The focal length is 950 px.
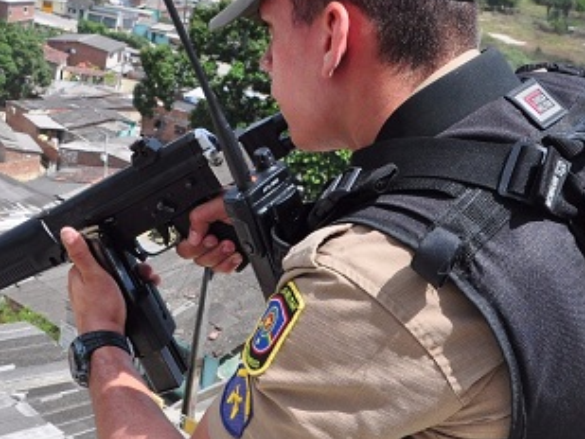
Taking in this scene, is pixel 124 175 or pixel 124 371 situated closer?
pixel 124 371

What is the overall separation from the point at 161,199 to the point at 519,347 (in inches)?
50.0

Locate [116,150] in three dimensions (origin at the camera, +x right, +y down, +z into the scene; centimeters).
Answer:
(-479, -188, 2552)

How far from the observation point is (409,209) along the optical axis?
1.29m

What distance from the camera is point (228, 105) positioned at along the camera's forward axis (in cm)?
1359

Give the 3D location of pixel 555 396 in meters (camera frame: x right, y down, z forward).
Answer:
(0.33, 0.22, 1.25)

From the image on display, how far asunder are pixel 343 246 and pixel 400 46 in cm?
39

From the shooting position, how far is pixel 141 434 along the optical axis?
5.08ft

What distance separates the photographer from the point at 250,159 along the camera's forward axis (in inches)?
82.9

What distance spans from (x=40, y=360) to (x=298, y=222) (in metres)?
5.56

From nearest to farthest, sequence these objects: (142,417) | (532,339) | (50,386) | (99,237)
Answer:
(532,339) → (142,417) → (99,237) → (50,386)

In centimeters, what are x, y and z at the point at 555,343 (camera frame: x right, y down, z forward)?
(33, 16, 124)

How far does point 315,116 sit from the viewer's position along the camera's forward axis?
1.58m

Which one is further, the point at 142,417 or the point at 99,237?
the point at 99,237

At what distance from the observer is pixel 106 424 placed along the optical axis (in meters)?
1.61

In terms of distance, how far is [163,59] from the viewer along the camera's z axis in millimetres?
23764

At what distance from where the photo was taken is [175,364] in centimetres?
245

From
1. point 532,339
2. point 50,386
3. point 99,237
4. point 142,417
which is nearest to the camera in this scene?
point 532,339

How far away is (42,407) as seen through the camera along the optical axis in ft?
20.3

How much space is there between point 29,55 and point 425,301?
30614 millimetres

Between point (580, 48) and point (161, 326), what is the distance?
30916 millimetres

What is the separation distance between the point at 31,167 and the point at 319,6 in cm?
2477

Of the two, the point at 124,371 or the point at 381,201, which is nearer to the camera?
the point at 381,201
